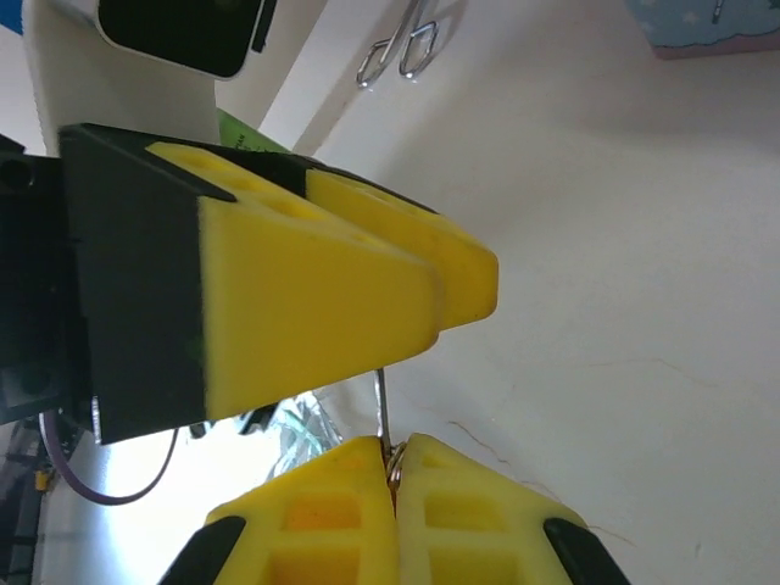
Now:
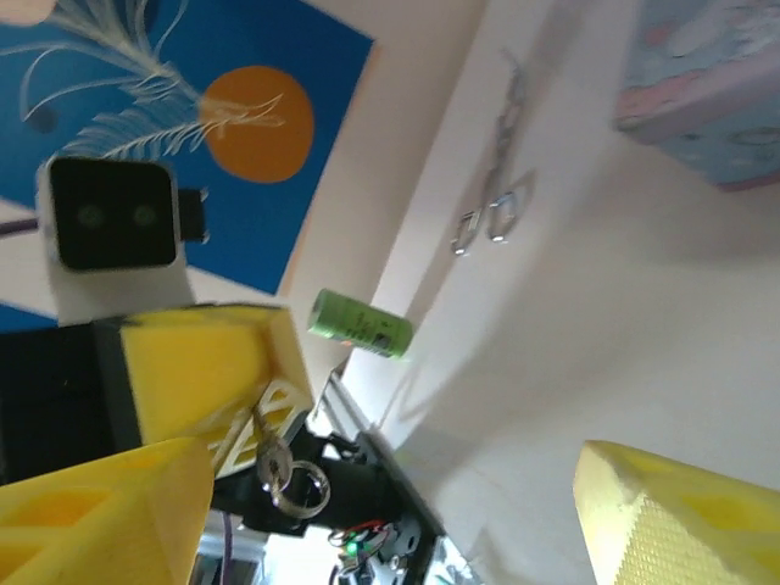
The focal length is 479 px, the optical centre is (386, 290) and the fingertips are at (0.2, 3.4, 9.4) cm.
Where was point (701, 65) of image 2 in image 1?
out of view
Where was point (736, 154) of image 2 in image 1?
[691, 6]
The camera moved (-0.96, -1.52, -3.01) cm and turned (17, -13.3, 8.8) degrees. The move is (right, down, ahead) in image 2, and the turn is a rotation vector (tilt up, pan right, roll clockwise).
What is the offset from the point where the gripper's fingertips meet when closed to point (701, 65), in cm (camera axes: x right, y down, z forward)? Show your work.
Same point in image 1: out of view, so can't triangulate
Depth ≈ 18.9 cm
Right of the camera ≈ 12.6 cm
Down from the camera ≈ -9.0 cm
Offset = (right, down, depth) − fingertips = (12.6, -9.0, 18.9) − (0.2, 3.4, 9.4) = (12.4, -12.4, 9.5) cm
Would closing now pinch that exact spot? no
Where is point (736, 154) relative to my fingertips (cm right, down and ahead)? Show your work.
Same point in image 1: (691, 6)
Lens distortion: small
With the camera's turn undone = (691, 6) rotated by (-17, 13.3, -8.8) degrees = (772, 92)
Shift in y = 92 − 154 = -62 px
Pixels from centre = 92 − 290 = -198 px
Depth = (focal length × move down − pixels from centre × move ahead) ÷ shift = (479 × (-1.52) − (-198) × (-3.01)) ÷ (-62) = (-728.08 − 595.98) ÷ (-62) = -1324.06 ÷ (-62) = 21.4 cm
Right of the camera ≈ 15.9 cm
Down from the camera ≈ -6.1 cm
Offset = (right, down, depth) − fingertips = (15.9, -6.1, 21.4) − (0.2, 3.4, 9.4) = (15.7, -9.5, 12.0) cm
Would closing now pinch that exact spot? no
